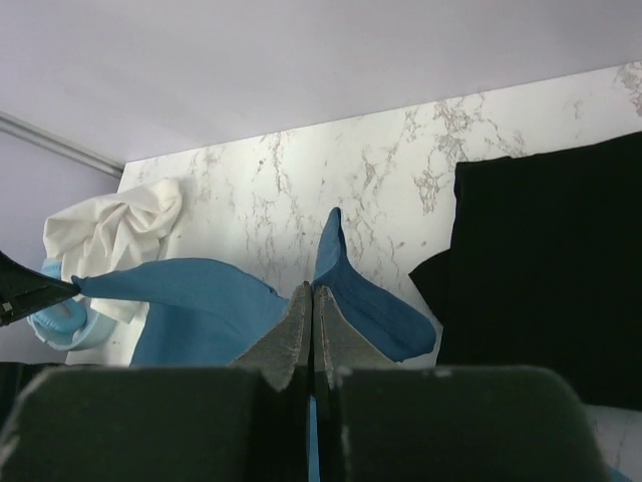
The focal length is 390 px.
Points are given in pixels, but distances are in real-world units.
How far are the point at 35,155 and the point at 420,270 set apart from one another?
2.697 feet

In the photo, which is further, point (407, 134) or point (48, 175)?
point (48, 175)

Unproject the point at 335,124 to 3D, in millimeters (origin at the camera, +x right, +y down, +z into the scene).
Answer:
(22, -161, 537)

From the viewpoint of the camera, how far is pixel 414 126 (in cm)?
46.1

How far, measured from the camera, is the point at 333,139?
1.746 ft

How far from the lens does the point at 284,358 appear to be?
3.23 inches

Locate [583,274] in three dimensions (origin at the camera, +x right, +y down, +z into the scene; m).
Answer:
(0.206, 0.025, 0.304)

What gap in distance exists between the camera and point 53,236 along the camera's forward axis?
0.65 metres

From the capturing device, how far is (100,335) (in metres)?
0.71

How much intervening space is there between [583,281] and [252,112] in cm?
45.6

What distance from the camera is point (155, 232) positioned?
0.68 meters

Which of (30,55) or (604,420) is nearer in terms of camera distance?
(604,420)

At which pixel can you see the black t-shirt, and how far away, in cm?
[542, 261], 32.5 cm

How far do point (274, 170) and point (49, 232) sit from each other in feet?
1.30

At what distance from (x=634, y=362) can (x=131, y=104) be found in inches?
26.93

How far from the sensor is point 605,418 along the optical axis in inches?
11.35

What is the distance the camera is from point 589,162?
1.044 ft

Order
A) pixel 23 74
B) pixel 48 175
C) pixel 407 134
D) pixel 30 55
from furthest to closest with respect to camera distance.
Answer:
pixel 48 175, pixel 23 74, pixel 30 55, pixel 407 134
